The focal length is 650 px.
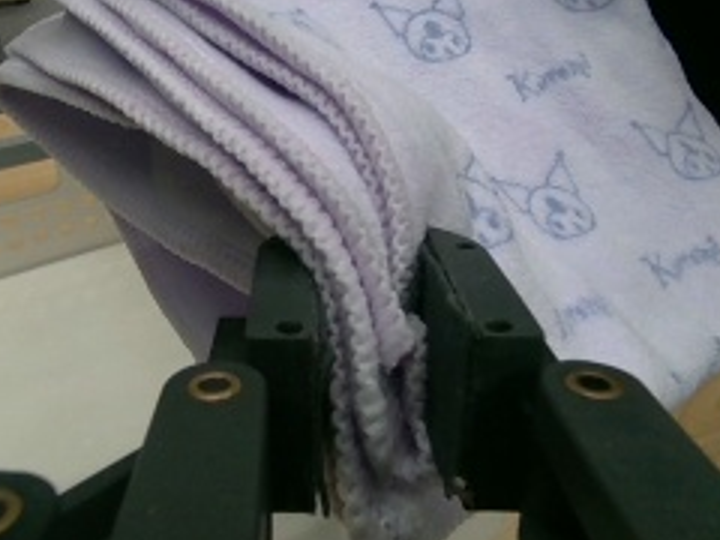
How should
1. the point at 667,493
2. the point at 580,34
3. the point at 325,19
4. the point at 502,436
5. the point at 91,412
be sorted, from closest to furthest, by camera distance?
the point at 667,493
the point at 502,436
the point at 325,19
the point at 580,34
the point at 91,412

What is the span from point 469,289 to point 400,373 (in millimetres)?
18

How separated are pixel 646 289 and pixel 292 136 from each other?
0.386ft

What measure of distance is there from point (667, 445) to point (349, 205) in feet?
0.158

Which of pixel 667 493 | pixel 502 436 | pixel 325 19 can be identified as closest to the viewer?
pixel 667 493

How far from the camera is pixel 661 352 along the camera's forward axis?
166mm

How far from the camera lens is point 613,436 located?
0.216 ft

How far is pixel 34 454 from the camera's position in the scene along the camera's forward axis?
292mm

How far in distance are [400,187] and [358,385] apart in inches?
1.16

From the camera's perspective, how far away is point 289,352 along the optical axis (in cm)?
7.6

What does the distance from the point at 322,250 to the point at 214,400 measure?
0.097 ft

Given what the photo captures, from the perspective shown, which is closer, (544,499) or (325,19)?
(544,499)

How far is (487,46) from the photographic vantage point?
0.181 meters

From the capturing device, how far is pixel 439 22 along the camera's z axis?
17.8 centimetres

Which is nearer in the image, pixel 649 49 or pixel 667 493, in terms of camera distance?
pixel 667 493

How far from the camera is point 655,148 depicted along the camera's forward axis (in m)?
0.188

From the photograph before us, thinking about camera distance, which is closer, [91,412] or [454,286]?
[454,286]

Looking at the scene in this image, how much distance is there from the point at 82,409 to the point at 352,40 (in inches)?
9.31

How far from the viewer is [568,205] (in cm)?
17.1

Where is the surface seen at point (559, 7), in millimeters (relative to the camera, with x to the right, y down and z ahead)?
(58, -77, 192)

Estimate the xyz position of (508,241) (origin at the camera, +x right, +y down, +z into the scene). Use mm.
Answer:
(33, -7, 150)

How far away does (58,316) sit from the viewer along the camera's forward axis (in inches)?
13.84

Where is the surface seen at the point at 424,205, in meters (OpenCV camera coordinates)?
(0.010, -0.010, 0.106)
